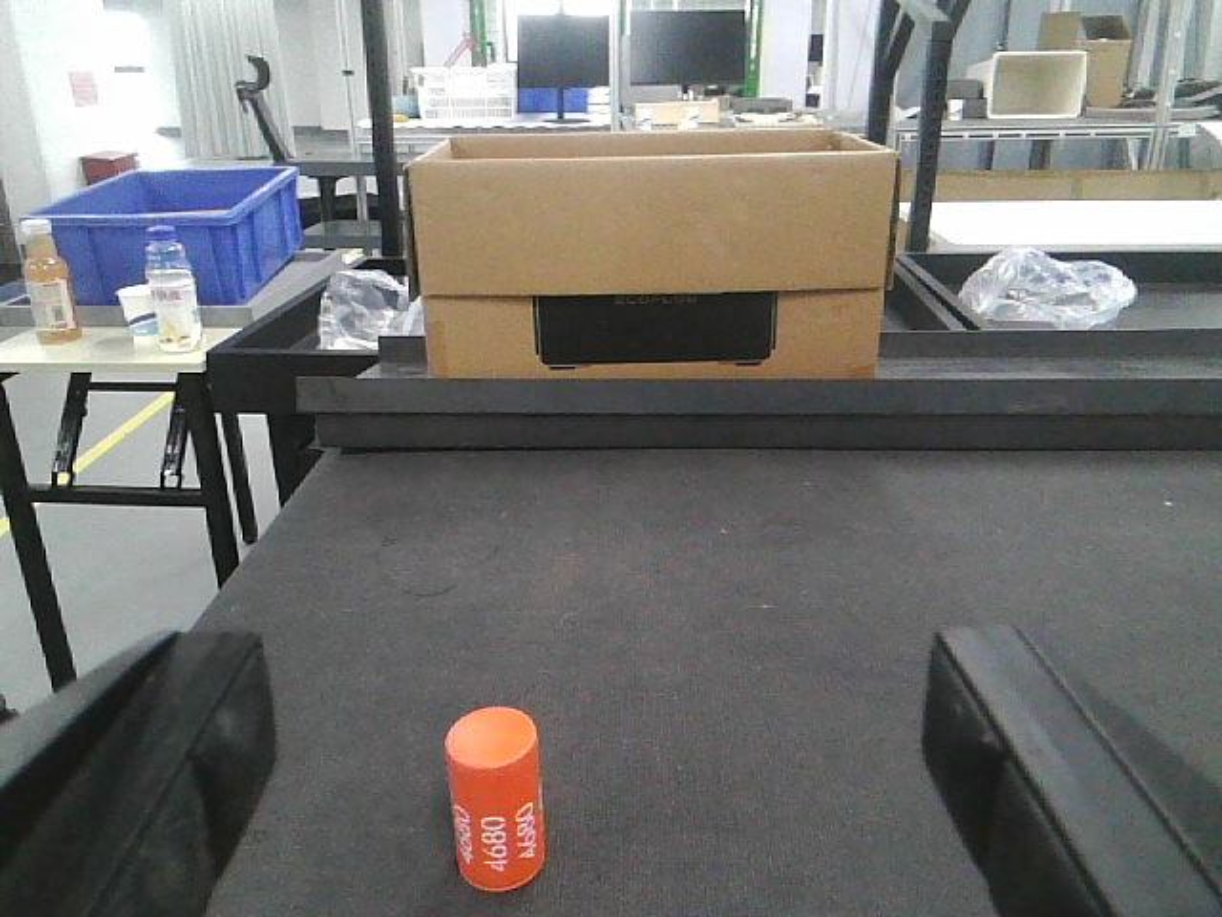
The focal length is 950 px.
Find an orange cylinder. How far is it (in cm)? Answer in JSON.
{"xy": [493, 740], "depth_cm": 45.8}
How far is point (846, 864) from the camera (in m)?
0.48
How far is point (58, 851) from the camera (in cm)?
7.3
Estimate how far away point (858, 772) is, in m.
0.54
